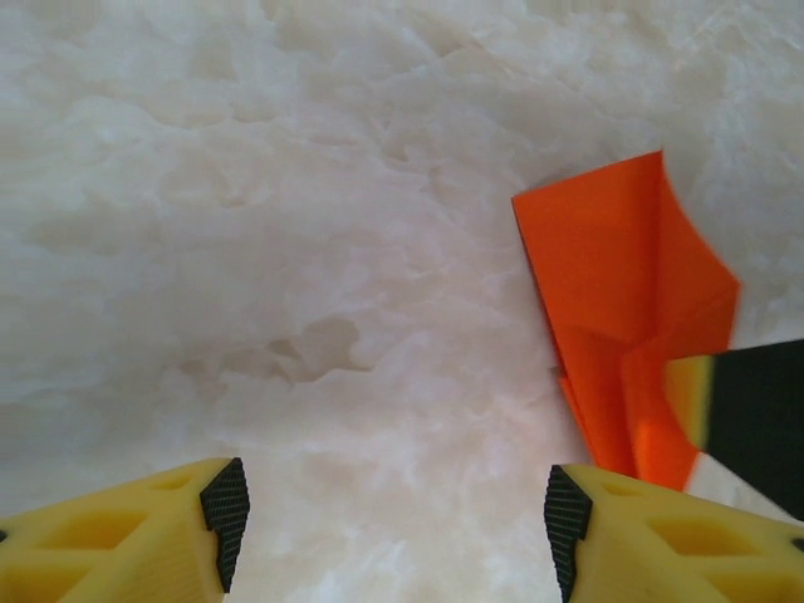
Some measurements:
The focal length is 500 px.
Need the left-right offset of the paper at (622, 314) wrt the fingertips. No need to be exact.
119 mm to the right
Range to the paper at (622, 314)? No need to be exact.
261 mm
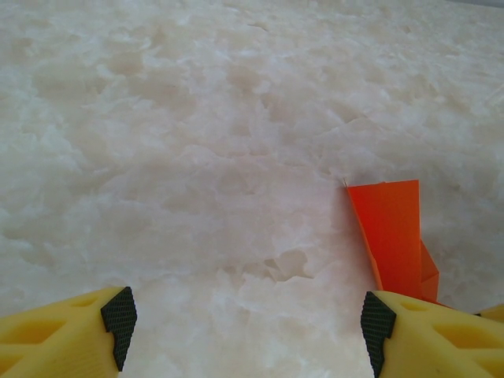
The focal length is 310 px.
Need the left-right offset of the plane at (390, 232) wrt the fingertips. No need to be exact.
124 mm to the right
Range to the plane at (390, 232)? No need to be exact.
272 mm
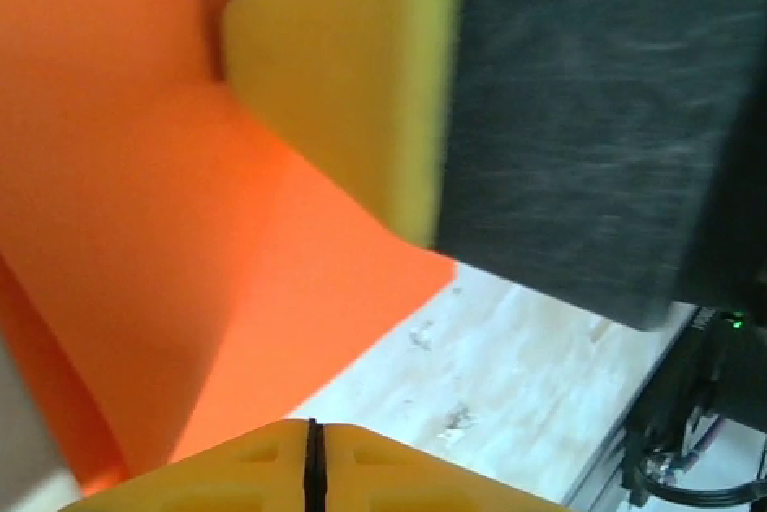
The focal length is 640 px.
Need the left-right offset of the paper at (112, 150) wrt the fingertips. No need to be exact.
28 mm to the left
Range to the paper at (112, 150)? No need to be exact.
88 mm
